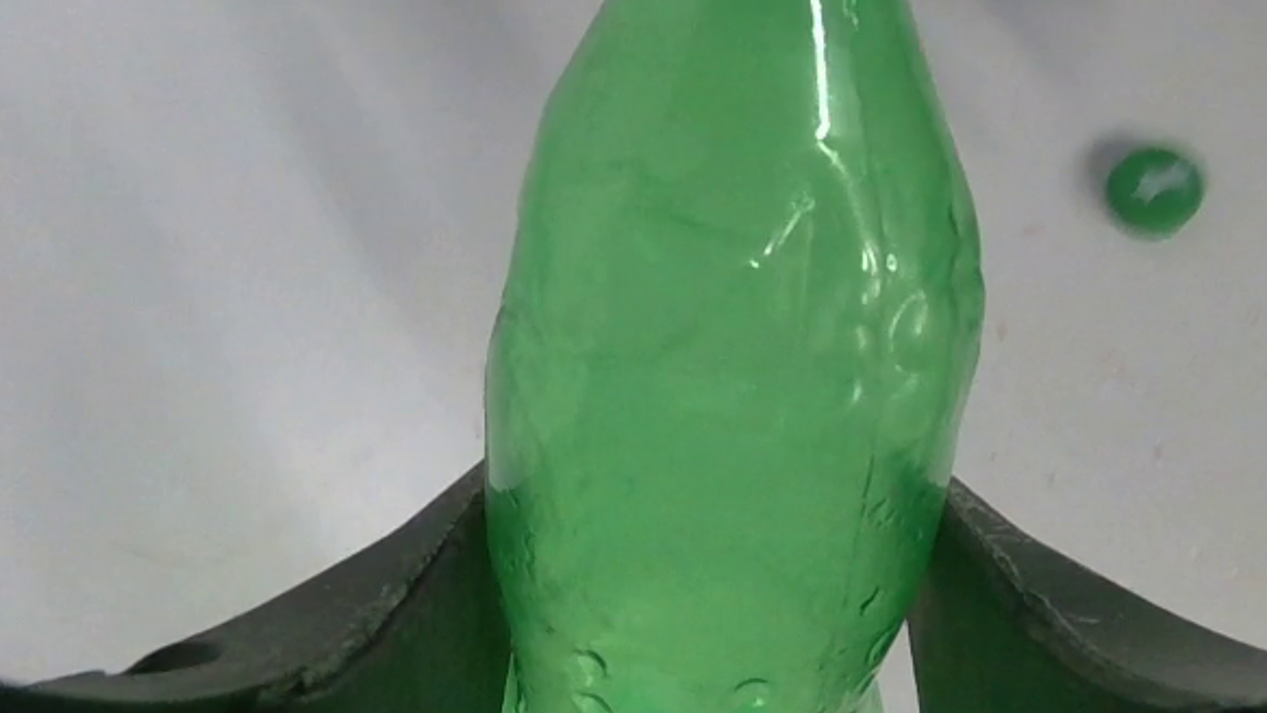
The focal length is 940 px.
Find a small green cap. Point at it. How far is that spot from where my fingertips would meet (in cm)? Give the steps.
Where the fingertips would meet: pixel (719, 479), depth ≈ 14.9 cm
Small green cap: pixel (1152, 185), depth ≈ 30.4 cm
Forward = object depth - fingertip depth = 30.4 - 14.9 = 15.5 cm
Right of the fingertips ≈ 13.9 cm
Down from the fingertips ≈ -7.7 cm
Distance = √(forward² + right² + down²) = √(15.5² + 13.9² + (-7.7)²) = 22.2 cm
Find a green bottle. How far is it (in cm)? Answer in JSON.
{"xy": [744, 311], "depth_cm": 8.3}
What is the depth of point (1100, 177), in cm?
31.9
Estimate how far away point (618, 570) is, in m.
0.09
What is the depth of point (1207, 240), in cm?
31.3
